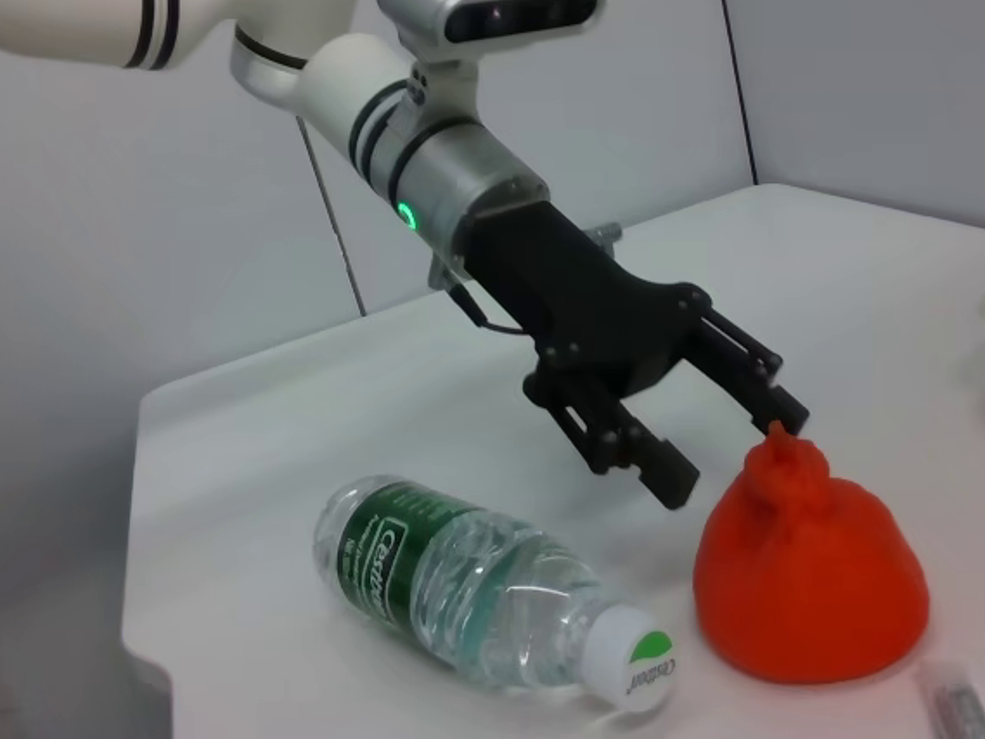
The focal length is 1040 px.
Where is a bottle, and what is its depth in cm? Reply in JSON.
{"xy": [459, 575], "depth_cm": 39.3}
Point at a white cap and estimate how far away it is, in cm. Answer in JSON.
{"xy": [629, 661], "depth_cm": 34.7}
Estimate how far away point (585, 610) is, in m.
0.366
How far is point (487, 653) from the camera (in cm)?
37.8
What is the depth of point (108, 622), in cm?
92.0
